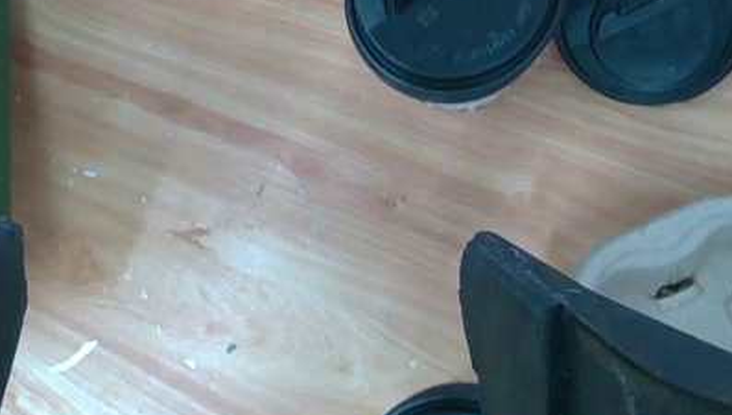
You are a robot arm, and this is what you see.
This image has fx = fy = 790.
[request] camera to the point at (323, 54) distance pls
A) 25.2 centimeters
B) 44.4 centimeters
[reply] B
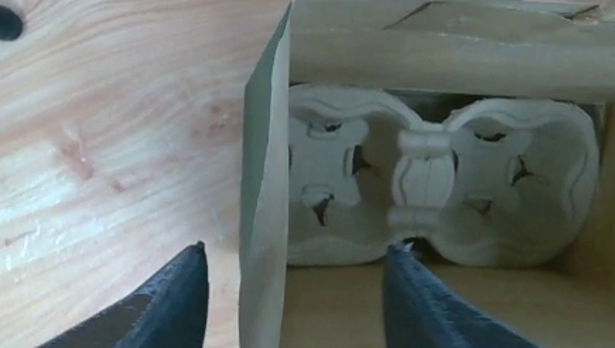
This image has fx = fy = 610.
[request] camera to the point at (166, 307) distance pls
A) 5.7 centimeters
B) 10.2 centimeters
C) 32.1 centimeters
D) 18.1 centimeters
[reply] B
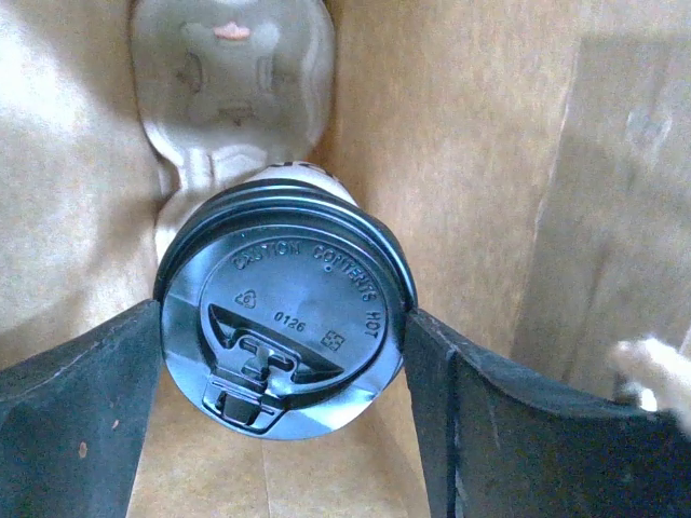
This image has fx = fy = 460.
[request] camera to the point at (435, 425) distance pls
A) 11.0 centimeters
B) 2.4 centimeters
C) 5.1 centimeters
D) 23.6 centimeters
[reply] A
